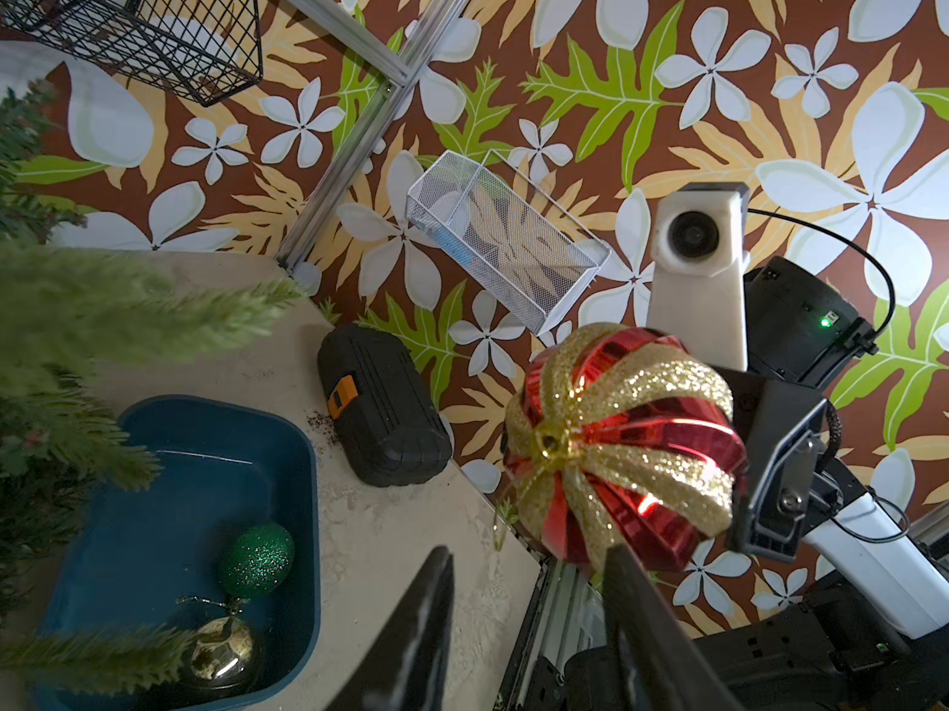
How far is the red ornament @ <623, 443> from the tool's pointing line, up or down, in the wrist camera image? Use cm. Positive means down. -1.7
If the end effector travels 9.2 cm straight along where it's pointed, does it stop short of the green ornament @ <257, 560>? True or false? True.
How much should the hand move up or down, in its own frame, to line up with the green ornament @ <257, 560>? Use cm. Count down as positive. 23.8
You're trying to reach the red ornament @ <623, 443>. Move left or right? right
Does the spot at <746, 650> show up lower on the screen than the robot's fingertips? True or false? True.
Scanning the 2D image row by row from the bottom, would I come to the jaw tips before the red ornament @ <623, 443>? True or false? True.
